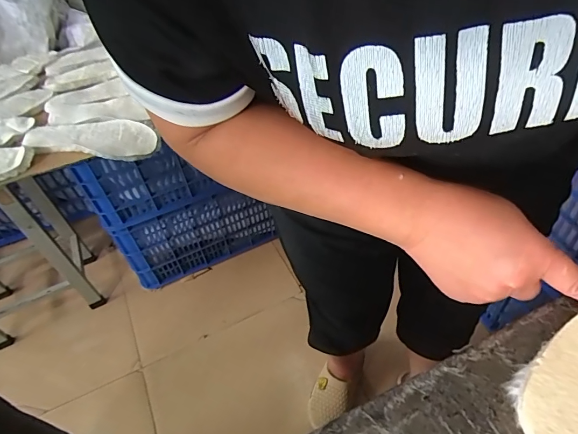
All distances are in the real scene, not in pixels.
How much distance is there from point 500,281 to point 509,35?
15.7 centimetres

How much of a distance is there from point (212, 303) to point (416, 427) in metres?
1.02

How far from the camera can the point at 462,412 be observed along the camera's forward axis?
0.803 ft

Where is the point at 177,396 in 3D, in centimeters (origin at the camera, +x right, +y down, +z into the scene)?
(-28.8, 46.2, 102.1)

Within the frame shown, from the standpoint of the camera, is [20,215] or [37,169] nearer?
[37,169]

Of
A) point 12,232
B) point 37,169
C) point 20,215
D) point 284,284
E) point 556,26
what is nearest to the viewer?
point 556,26

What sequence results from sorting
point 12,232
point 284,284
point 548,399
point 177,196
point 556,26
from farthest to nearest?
point 12,232 → point 284,284 → point 177,196 → point 548,399 → point 556,26

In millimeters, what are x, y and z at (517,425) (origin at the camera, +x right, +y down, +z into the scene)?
(138, 125, 238)

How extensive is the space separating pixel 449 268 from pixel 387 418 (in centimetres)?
11.2

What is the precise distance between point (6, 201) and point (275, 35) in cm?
91.0

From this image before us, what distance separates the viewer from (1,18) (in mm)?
1010

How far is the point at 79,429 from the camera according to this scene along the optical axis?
0.96 m

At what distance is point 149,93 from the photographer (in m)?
0.29

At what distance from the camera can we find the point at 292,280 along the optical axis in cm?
123.5

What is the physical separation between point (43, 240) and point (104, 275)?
0.22 metres

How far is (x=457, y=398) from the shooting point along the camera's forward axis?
0.820ft

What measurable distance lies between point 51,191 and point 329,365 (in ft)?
3.57

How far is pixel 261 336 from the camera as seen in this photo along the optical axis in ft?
3.75

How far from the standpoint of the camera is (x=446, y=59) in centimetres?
20.3

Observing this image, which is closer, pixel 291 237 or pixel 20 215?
pixel 291 237

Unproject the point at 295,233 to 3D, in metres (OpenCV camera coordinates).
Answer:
(0.010, 0.024, 0.561)

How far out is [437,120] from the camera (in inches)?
9.01

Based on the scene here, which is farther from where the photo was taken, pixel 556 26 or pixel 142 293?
pixel 142 293
